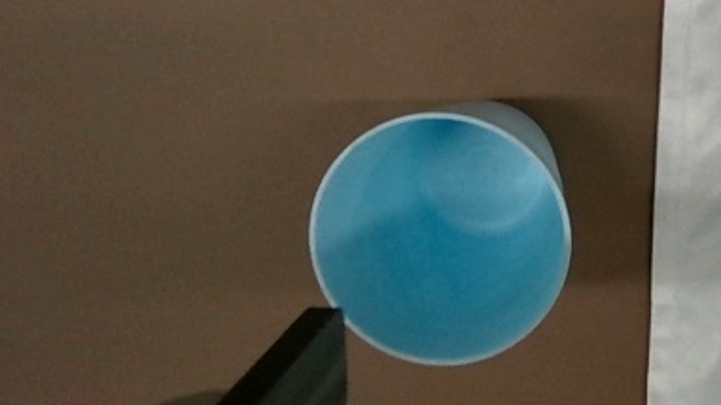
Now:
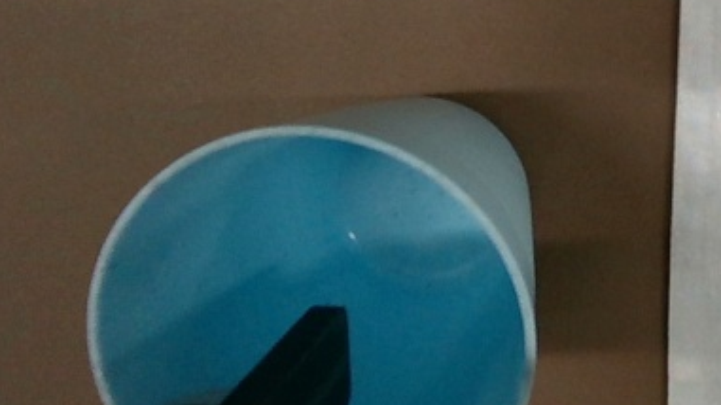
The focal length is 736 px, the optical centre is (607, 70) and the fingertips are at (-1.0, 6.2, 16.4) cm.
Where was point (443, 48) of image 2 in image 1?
[499, 67]
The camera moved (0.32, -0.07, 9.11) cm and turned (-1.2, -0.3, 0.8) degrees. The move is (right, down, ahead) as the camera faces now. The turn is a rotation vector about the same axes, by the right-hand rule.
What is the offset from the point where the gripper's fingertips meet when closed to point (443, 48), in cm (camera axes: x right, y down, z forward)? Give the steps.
In image 1: (499, 67)
Lens distortion: small
Corrected for the turn = (499, 67) rotated by (1.2, 0.3, -0.8) degrees = (503, 53)
Parallax in x = 503 - 443 = 60 px
Pixels from centre = 503 - 607 = -104 px
Depth = (focal length * move right - pixels from centre * move ahead) / parallax = (736 * 0.32 - (-104) * 9.11) / 60 = (235.52 - (-947.44)) / 60 = 1182.96 / 60 = 19.7 cm
Right of the camera = (x - centre x) * depth / focal length = (443 - 607) * 19.7 / 736 = -4.4 cm
Down from the camera = (y - centre y) * depth / focal length = (48 - 70) * 19.7 / 736 = -0.6 cm
From the fingertips = (right, down, depth) - fingertips = (-4.4, -0.6, 19.7) - (-1.0, 6.2, 16.4) = (-3.4, -6.8, 3.3) cm
Between the fingers? no
